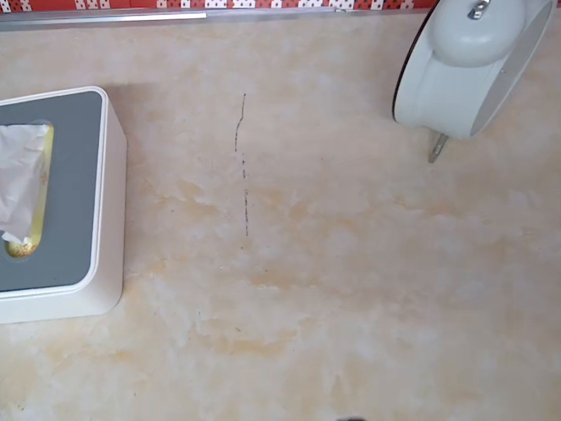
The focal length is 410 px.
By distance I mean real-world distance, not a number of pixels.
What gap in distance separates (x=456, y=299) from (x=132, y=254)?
253 mm

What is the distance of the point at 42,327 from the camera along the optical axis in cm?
30.8

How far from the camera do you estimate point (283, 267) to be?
344 millimetres

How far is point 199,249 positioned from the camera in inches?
13.66

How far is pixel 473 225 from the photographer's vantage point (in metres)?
0.369

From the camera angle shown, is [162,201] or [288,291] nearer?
[288,291]

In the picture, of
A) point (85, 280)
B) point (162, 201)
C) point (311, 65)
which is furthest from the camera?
point (311, 65)

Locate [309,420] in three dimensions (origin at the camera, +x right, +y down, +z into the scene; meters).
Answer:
(0.017, 0.135, 0.297)

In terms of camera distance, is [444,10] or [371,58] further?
[371,58]

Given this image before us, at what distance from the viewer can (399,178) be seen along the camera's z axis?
1.268 ft

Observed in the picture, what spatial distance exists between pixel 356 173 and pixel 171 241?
0.170 m

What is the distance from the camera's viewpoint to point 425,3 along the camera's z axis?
50.5cm

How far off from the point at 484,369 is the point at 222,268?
19.2 cm

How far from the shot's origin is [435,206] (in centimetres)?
37.6

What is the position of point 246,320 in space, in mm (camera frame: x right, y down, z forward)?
(-28, 80, 324)

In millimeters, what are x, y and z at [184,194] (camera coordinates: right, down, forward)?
(-89, -14, 370)

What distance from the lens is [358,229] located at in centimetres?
36.3

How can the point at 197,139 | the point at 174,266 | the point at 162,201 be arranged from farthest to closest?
the point at 197,139 → the point at 162,201 → the point at 174,266

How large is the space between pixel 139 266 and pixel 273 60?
0.245 metres

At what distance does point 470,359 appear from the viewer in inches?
12.73

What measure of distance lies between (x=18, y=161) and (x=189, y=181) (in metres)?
0.150

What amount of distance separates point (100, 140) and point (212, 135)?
114mm

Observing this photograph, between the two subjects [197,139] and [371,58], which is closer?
[197,139]
